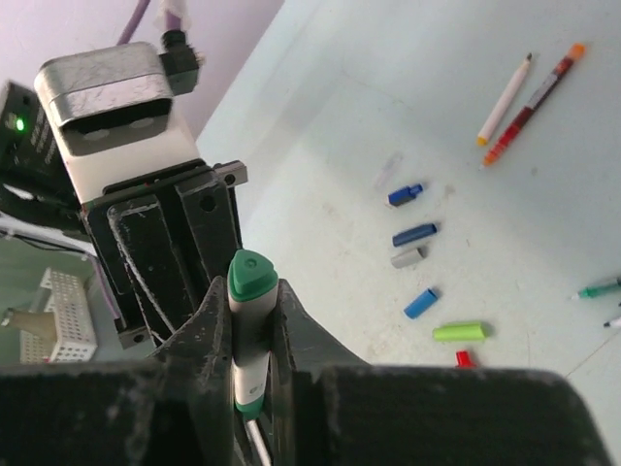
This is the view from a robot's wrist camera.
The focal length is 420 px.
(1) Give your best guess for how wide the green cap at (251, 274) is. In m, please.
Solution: Roughly 0.013 meters.
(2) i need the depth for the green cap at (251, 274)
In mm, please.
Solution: Roughly 112 millimeters.
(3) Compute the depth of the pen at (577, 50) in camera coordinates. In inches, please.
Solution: Roughly 13.2 inches.
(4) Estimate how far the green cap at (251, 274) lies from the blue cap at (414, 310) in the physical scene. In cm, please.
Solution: Roughly 30.7 centimeters.
